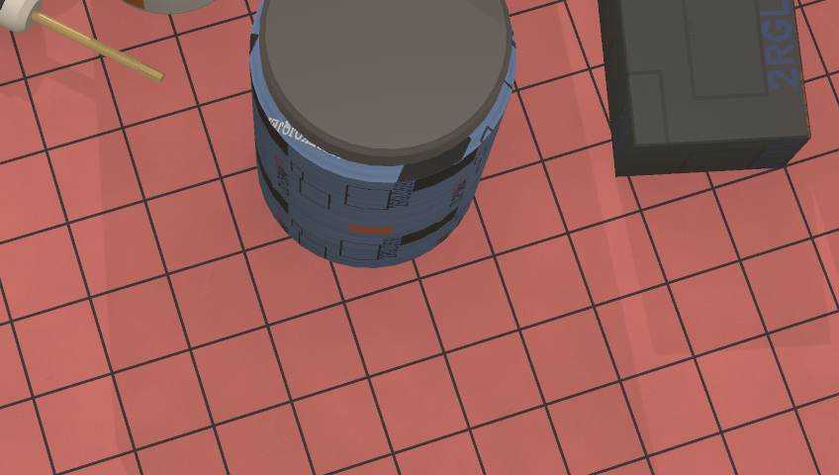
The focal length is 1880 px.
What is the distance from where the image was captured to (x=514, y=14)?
767 mm

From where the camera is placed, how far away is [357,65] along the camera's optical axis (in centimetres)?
59.8

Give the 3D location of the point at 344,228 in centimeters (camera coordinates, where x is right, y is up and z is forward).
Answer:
(-2.7, 0.3, 67.5)

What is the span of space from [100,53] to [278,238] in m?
0.10

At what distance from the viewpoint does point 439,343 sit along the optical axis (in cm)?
73.3

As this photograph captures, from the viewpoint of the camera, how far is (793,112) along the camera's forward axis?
71.8 cm

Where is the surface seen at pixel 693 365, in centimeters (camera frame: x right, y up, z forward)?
(10.7, -5.0, 73.8)

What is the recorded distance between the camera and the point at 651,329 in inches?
29.14

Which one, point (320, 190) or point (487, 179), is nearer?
point (320, 190)

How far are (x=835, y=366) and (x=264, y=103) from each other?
26.8 centimetres

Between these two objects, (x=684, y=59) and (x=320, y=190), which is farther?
(x=684, y=59)

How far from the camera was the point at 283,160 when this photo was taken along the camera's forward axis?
63.7 centimetres

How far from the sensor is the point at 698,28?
72.4cm

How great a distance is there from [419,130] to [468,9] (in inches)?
1.73

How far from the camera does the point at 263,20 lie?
1.968 ft

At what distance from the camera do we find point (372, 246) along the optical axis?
698mm

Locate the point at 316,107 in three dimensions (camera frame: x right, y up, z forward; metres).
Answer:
(-0.033, 0.041, 0.593)

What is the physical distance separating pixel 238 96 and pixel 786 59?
21.6cm

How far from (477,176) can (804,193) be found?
0.16m
